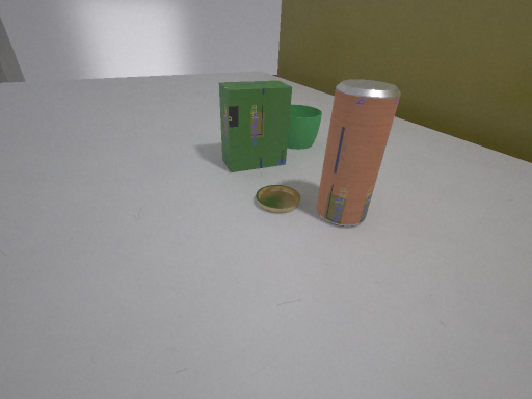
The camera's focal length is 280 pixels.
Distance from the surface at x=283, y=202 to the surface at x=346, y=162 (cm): 9.5 cm
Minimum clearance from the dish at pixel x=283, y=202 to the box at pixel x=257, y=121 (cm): 6.0 cm
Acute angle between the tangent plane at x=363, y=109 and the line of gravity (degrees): 0 degrees
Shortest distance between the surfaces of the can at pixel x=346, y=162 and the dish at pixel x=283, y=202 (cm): 1.8 cm
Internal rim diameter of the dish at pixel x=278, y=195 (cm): 4.6 cm
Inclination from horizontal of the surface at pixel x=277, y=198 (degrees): 0 degrees
